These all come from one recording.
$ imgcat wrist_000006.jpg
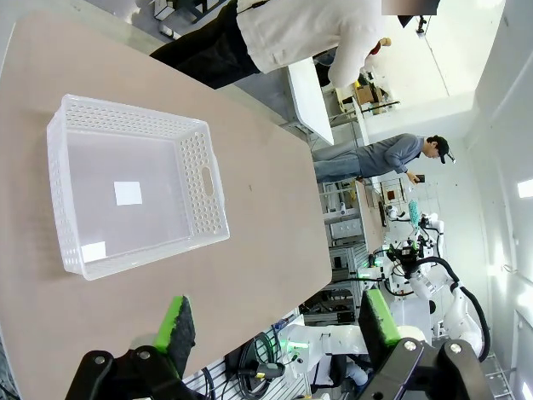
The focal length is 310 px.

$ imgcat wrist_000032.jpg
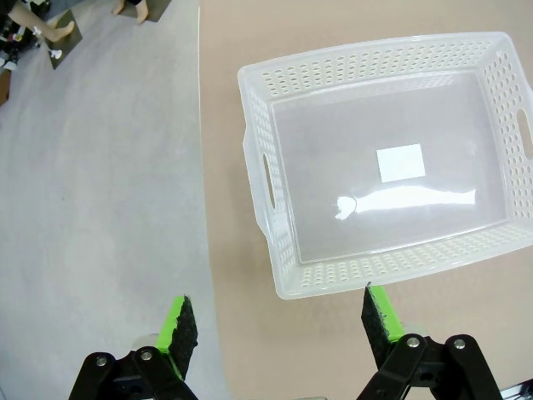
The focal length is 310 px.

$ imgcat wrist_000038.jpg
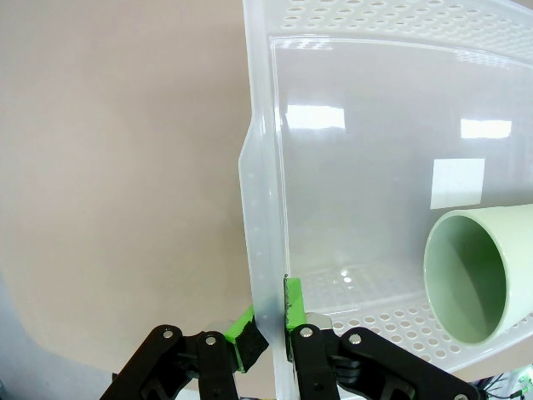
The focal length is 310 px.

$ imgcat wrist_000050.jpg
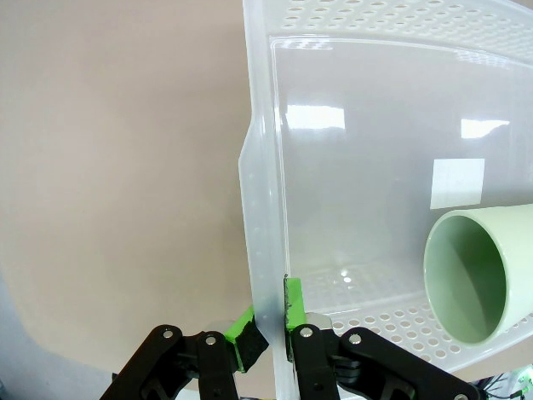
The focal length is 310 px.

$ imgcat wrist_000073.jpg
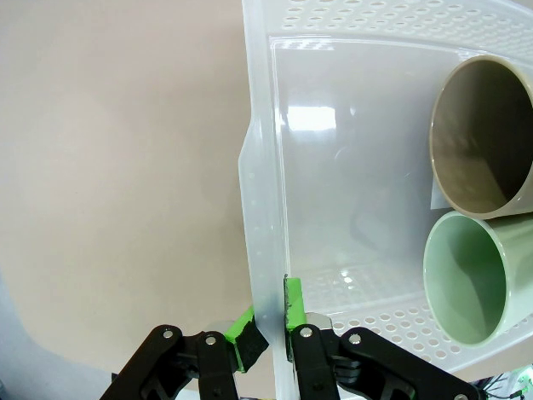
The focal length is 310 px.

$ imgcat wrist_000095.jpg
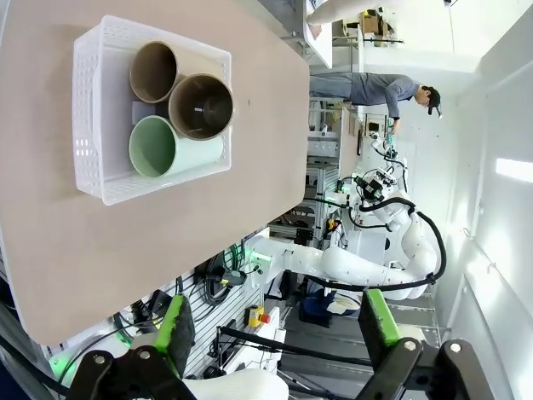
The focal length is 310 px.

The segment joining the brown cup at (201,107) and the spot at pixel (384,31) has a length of 4.26 m.
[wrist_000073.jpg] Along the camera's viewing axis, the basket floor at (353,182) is 0.23 m out.
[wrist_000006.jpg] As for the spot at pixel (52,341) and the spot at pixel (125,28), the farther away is the spot at pixel (125,28).
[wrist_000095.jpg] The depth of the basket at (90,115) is 0.29 m.
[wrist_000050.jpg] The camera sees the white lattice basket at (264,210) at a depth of 0.11 m.
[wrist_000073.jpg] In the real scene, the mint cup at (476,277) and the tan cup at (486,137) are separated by 0.10 m, point to point.
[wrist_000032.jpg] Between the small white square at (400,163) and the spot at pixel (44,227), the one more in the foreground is the small white square at (400,163).
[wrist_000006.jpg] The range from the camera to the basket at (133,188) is 0.45 m.
